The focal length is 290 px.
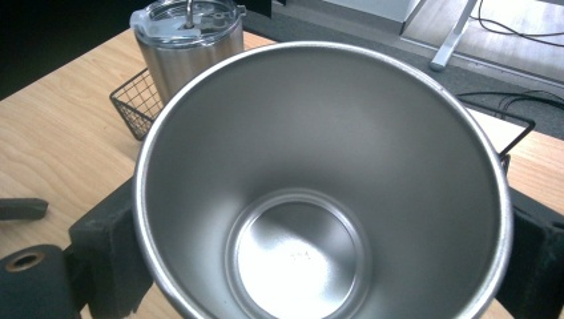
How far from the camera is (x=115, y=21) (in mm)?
813

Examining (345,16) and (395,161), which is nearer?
(395,161)

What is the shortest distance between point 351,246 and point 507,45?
2.048m

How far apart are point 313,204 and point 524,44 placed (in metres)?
2.114

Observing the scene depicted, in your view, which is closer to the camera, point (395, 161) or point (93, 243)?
point (93, 243)

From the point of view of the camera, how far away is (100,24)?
0.789 meters

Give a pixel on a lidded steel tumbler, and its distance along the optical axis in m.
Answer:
(186,45), 0.218 m

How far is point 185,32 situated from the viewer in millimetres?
227

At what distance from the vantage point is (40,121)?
0.402 m

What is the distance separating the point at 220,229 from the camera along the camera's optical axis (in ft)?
0.317

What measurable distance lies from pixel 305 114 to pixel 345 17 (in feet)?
6.277

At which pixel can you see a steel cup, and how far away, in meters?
(319,186), 0.110 meters

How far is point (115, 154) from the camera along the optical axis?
1.190 ft

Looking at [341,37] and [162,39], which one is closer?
[162,39]

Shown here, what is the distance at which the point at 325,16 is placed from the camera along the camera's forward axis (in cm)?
179.5

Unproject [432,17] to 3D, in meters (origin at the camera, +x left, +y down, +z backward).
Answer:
(-0.924, -0.863, -1.752)

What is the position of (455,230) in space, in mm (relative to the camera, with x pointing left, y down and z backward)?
(-45, 18, -74)

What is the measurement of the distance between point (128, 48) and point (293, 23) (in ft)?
4.714

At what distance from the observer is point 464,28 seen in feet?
5.522
